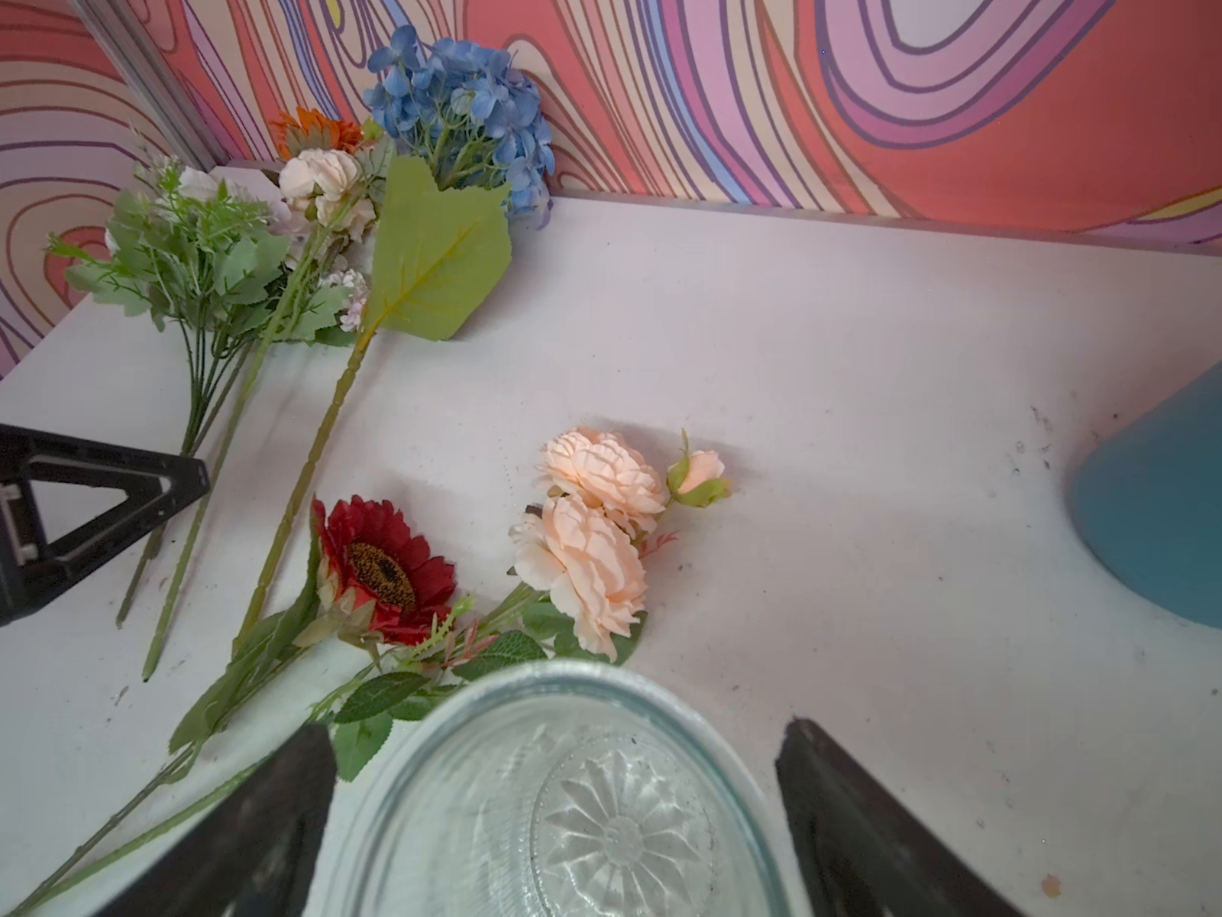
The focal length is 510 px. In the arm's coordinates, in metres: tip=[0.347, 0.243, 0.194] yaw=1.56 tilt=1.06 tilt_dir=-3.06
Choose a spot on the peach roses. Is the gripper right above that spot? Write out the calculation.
Peach roses: pixel (590, 539)
Where the gripper would land: (612, 792)
Gap right in the image ≈ 0.000 m
Gap up in the image ≈ 0.090 m
Image right, in the arm's axes = (cos(yaw), sin(yaw)) = (cos(1.56), sin(1.56)) = (0.011, 1.000)
Image up, in the arm's axes = (-sin(yaw), cos(yaw)) = (-1.000, 0.011)
Move = gap right · image right + gap up · image up = 0.000 · (0.011, 1.000) + 0.090 · (-1.000, 0.011) = (-0.090, 0.001) m
Target = tip + move = (0.347, 0.243) + (-0.090, 0.001) = (0.257, 0.244) m
Distance to move = √((-0.090)² + 0.001²) = 0.090 m
Lined up (within 0.02 m)? 0.090 ≥ 0.02, so no
